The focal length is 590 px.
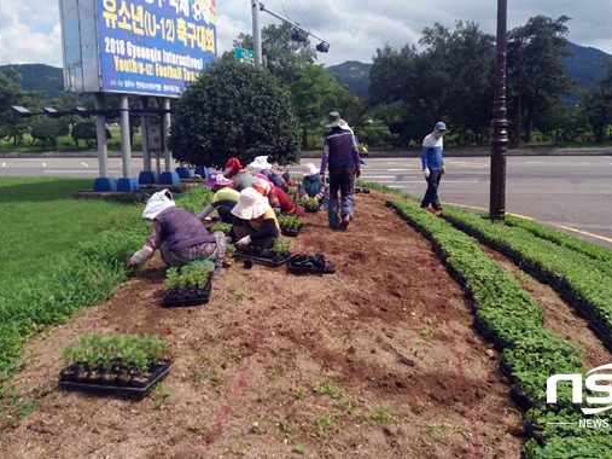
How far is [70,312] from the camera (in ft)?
16.9

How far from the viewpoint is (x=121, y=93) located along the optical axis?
48.3ft

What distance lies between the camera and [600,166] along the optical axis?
22.9m

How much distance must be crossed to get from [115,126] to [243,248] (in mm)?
71732

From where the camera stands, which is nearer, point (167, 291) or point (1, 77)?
point (167, 291)

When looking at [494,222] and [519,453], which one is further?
[494,222]

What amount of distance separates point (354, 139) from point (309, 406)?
6017mm

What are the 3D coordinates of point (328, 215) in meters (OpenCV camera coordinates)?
(0.35, -0.21, 8.91)

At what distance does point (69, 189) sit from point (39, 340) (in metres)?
14.2

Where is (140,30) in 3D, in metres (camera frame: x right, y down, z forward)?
(-4.25, -5.11, 15.05)

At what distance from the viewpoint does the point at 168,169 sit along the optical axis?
1770 centimetres

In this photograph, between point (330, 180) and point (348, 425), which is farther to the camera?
point (330, 180)

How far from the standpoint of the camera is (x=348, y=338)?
15.6 feet

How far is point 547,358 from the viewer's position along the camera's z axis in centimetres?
431

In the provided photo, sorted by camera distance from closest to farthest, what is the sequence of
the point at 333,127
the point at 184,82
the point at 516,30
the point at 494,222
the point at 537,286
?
the point at 537,286, the point at 333,127, the point at 494,222, the point at 184,82, the point at 516,30

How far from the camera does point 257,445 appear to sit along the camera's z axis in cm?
337

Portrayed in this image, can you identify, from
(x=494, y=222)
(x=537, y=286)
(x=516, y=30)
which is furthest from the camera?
(x=516, y=30)

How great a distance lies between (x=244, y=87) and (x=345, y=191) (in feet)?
21.7

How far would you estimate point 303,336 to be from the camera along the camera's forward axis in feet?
15.4

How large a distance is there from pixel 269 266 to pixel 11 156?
38.6 meters

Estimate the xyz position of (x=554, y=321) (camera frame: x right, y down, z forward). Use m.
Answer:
(2.36, 0.88, 5.56)

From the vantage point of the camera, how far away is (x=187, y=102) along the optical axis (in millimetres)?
14411

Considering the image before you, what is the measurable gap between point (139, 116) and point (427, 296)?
47.6ft
